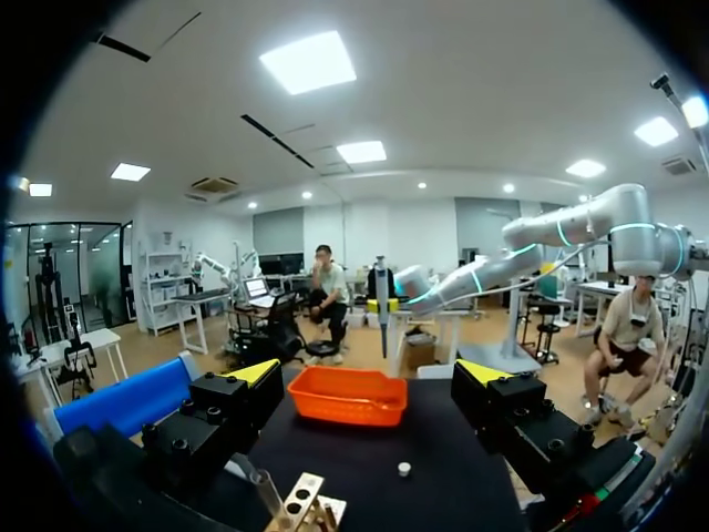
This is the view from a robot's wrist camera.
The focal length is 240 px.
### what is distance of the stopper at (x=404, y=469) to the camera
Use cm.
32.4 cm

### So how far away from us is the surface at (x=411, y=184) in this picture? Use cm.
425.4 cm

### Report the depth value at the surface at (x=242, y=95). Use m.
1.347 m

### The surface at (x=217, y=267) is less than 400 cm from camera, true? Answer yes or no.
yes

